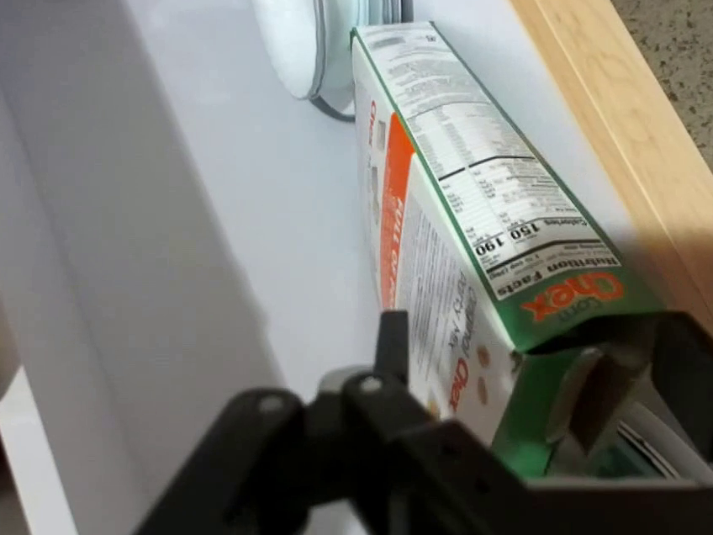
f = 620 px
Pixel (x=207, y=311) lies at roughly 53.4 centimetres from the camera.
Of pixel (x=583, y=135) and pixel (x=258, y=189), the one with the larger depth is pixel (x=258, y=189).
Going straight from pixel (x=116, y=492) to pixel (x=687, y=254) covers 35.4 centimetres.
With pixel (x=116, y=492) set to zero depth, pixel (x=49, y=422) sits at -8.7 centimetres.
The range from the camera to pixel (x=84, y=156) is 56.3 centimetres.
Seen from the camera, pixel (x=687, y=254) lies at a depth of 31.3 centimetres.
